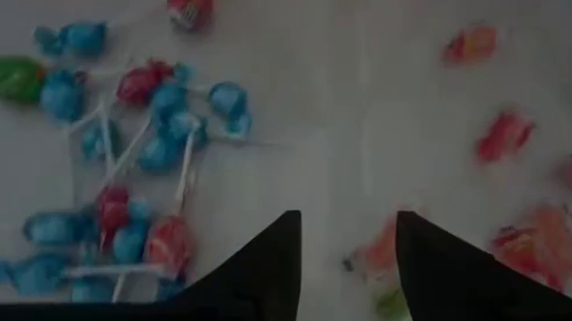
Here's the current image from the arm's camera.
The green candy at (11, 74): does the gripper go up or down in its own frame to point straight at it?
Up.
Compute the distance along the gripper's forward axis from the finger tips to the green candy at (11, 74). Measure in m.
About 0.123 meters.
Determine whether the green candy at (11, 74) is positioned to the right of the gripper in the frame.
No.
